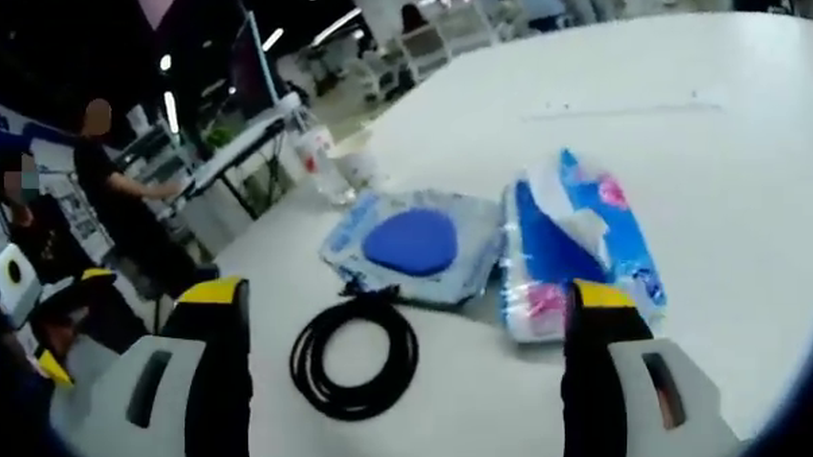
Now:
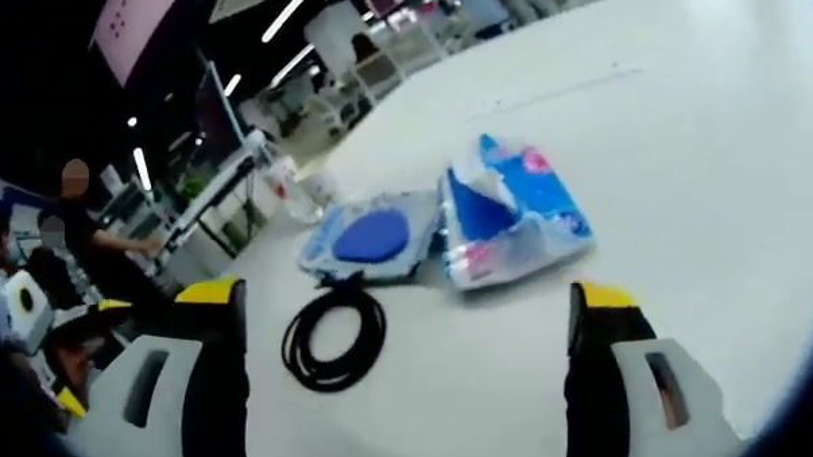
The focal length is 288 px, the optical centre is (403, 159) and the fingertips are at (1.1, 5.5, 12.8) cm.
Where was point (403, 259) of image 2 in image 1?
[449, 282]
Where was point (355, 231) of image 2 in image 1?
[391, 229]
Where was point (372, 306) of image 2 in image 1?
[404, 330]
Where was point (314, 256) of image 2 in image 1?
[340, 248]
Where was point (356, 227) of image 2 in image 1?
[393, 224]
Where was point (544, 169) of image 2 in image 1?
[620, 203]
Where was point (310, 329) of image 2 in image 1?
[326, 339]
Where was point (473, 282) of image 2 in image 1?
[536, 337]
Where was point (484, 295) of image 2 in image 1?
[543, 348]
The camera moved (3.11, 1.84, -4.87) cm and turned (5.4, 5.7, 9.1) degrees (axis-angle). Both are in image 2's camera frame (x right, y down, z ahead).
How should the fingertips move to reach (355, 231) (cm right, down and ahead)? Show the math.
Same point in image 1: (391, 229)
Lens distortion: small
Without the rotation = (391, 229) rotated by (-5.4, -5.7, -9.1) degrees = (375, 262)
Disparity in y = 262 - 231 = 31 px
Pixels from centre = 262 - 159 = 103 px
Depth = (focal length * move down - pixels from centre * move ahead) / disparity = (288 * 1.84 - 103 * (-4.87)) / 31 = (529.92 - (-501.61)) / 31 = 1031.53 / 31 = 33.3 cm
Right of the camera: about -5.8 cm
Down from the camera: about 8.5 cm
Offset = (right, down, depth) - fingertips = (-5.8, 8.5, 33.3) - (1.1, 5.5, 12.8) = (-6.9, 3.0, 20.5) cm
Between the fingers? no
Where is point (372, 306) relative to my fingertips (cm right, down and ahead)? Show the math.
Same point in image 1: (404, 330)
Lens distortion: too large to triangulate
Depth: about 21.9 cm
Right of the camera: about -2.6 cm
Down from the camera: about 12.4 cm
Offset = (right, down, depth) - fingertips = (-2.6, 12.4, 21.9) - (1.1, 5.5, 12.8) = (-3.7, 6.9, 9.1) cm
Between the fingers? no
